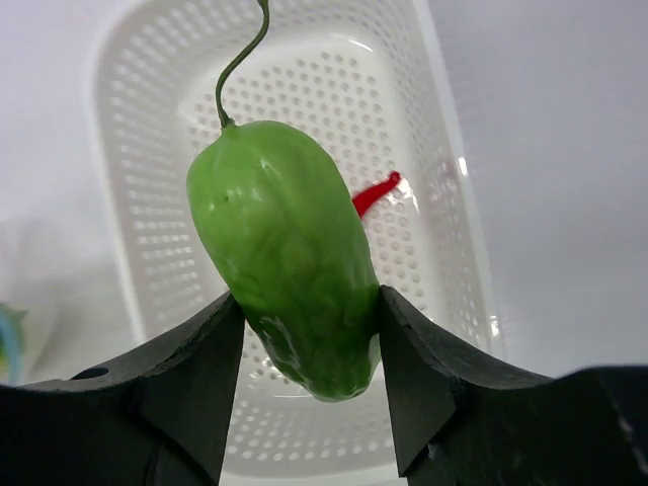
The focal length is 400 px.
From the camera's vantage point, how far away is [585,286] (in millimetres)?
313

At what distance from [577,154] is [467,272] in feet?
0.48

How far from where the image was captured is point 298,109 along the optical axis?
0.33 meters

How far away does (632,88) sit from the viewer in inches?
11.90

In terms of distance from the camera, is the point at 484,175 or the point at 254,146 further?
the point at 484,175

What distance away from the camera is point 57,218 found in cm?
37.4

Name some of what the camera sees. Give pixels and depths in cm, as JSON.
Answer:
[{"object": "white basket", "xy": [133, 203], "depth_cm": 29.1}, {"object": "flat green pod", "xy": [290, 253], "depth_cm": 10.9}]

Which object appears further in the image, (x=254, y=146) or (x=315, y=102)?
(x=315, y=102)

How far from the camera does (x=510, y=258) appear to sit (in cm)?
32.0

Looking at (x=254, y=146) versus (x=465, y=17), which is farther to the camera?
(x=465, y=17)

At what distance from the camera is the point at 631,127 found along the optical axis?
30.4 centimetres

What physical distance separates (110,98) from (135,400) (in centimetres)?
28.5

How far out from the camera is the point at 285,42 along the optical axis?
329 millimetres

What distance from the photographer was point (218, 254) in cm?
11.3

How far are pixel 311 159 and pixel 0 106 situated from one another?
1.375ft

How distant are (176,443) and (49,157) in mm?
392

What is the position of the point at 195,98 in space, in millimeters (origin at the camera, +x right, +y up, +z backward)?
(-113, 128, -345)

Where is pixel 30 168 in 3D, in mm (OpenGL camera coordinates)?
(-280, 73, -375)
